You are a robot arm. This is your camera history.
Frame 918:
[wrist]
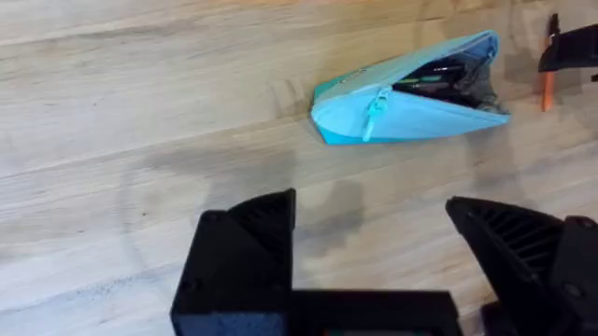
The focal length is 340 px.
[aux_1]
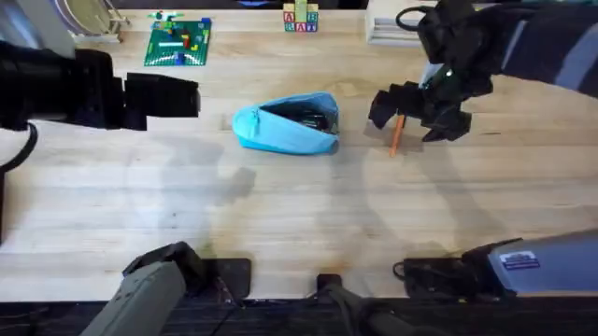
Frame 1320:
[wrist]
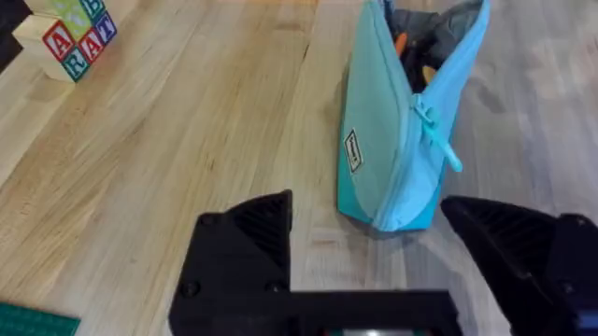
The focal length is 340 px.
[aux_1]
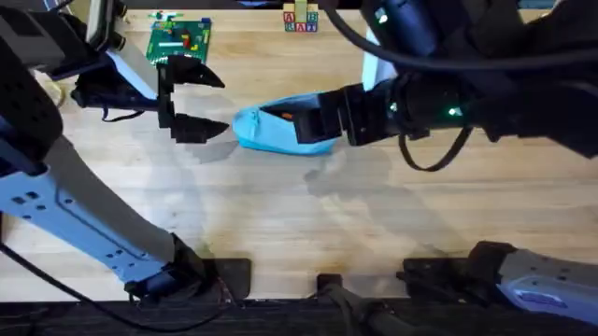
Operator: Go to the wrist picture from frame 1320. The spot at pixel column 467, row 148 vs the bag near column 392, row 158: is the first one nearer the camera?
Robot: no
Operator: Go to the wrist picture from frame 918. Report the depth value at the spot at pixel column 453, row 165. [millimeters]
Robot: 475
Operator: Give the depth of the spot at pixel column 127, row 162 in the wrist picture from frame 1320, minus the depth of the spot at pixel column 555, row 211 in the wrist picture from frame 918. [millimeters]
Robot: -198
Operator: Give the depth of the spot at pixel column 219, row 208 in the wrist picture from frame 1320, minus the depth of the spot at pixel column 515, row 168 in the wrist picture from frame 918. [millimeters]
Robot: -207
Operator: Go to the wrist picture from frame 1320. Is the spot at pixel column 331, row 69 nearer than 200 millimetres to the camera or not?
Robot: no
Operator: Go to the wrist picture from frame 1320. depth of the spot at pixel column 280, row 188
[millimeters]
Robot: 299
